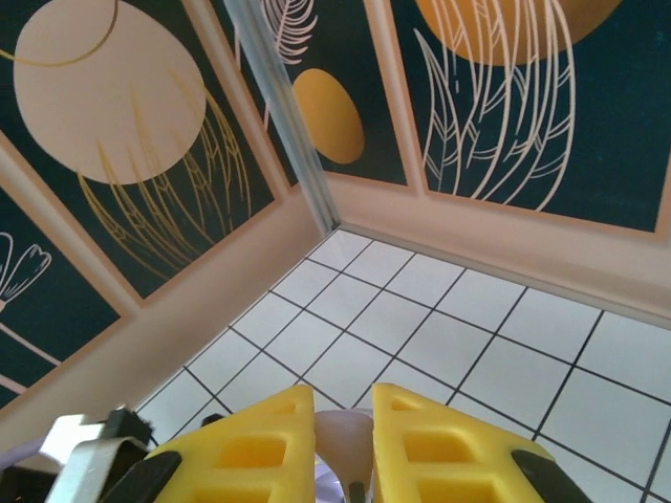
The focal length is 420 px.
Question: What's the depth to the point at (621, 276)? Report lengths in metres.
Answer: 0.527

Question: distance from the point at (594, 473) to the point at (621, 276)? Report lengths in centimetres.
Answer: 25.0

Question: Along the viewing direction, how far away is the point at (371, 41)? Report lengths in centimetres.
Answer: 56.8

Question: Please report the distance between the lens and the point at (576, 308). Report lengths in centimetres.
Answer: 55.3

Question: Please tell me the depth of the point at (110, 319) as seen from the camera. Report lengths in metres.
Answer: 0.668

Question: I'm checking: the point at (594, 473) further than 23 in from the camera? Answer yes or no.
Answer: no

